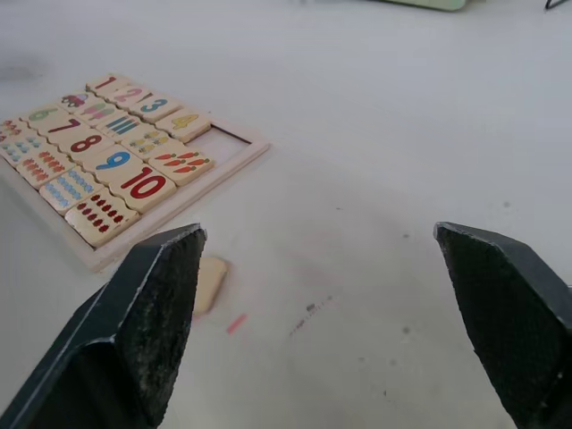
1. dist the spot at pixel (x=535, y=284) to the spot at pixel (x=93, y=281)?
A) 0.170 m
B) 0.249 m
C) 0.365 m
A)
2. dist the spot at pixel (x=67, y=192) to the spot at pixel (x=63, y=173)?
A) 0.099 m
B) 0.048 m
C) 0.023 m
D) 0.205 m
C)
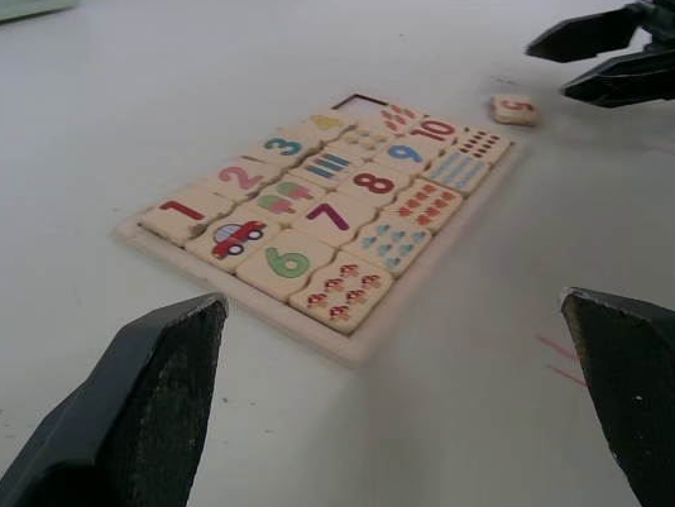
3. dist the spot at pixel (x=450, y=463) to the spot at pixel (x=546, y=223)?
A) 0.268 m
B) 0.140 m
B)
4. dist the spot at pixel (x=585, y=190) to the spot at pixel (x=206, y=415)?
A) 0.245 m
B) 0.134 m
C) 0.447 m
A)
